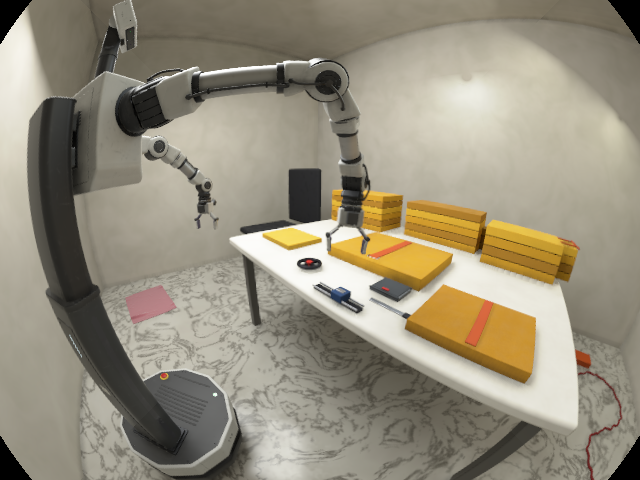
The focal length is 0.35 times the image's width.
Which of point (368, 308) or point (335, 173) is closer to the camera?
point (368, 308)

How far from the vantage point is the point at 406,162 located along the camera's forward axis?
236.7 cm

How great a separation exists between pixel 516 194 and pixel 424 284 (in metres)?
1.662

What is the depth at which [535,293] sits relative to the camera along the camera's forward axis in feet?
2.248

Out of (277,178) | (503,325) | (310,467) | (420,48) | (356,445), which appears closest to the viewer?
(503,325)

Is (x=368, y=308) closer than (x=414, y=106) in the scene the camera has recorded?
Yes

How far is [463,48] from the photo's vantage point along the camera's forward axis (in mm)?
1411

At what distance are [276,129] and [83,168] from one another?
9.800 ft

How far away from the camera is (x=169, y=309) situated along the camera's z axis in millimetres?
1702

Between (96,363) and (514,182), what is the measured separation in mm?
2760

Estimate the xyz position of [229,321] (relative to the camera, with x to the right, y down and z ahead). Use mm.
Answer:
(-742, 668, 1669)

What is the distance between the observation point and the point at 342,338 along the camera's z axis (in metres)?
1.543

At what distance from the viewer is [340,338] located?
5.062 feet

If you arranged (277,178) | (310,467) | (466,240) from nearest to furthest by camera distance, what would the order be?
1. (310,467)
2. (466,240)
3. (277,178)

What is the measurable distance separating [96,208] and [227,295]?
6.155ft

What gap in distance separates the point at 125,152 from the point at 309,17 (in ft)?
8.811

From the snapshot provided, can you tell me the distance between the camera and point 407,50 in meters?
1.892

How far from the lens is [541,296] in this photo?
0.653 metres

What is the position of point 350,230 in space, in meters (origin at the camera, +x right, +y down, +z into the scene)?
(0.226, -0.070, 1.663)

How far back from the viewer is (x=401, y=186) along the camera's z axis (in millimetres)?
2490

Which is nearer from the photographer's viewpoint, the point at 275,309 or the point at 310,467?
the point at 310,467

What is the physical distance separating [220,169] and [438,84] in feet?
9.054

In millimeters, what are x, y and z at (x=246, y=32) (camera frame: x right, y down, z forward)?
(-919, -2594, 1869)
